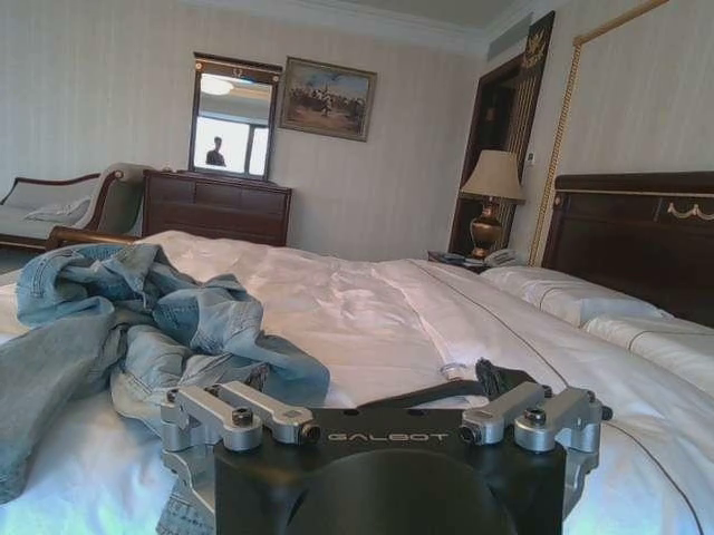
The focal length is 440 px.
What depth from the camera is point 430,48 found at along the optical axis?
399.1 cm

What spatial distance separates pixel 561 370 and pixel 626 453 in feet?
0.855

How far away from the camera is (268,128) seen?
3928 millimetres

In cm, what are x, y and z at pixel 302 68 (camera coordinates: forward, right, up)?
(388.0, -43.6, 180.5)

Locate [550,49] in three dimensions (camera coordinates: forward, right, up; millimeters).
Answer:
(2876, 1322, 1471)

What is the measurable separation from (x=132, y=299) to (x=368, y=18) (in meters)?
3.899

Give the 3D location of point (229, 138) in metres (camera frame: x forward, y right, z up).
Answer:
(3.908, -1.100, 1.183)

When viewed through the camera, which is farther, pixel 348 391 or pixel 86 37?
pixel 86 37

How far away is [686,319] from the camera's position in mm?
1605

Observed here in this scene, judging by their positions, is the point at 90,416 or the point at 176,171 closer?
the point at 90,416

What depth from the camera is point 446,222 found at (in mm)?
4345

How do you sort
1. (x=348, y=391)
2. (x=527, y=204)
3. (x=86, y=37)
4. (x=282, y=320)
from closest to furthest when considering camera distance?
(x=348, y=391) < (x=282, y=320) < (x=527, y=204) < (x=86, y=37)

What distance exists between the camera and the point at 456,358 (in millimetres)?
954

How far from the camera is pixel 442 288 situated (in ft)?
4.848

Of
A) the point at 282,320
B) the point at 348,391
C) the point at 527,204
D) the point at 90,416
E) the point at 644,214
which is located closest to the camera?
the point at 90,416

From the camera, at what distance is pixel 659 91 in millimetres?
1905

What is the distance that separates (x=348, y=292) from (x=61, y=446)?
967mm

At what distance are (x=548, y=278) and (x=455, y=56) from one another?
112.48 inches

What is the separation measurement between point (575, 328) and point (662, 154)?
122.2 centimetres

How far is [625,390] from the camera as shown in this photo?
0.805 metres

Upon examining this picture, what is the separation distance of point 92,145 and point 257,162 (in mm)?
1435

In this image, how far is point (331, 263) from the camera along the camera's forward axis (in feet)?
6.677

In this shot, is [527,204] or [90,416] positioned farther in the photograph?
[527,204]
